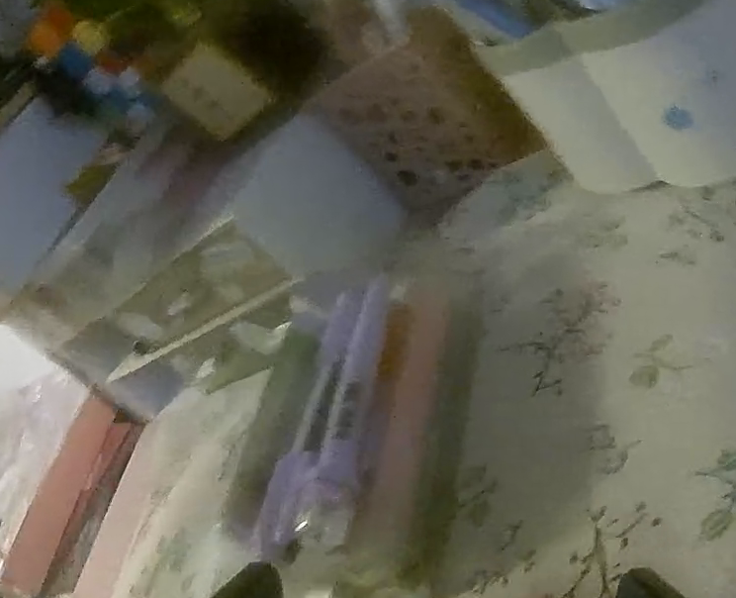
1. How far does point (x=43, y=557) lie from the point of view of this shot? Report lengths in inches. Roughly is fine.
About 25 in.
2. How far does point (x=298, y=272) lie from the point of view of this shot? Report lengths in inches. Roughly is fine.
About 15 in.
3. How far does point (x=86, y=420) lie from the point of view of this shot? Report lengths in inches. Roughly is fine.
About 27 in.
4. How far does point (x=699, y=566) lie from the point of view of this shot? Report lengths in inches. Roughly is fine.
About 7 in.
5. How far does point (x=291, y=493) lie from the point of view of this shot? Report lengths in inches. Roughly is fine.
About 10 in.
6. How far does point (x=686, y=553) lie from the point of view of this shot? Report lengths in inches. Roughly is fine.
About 7 in.
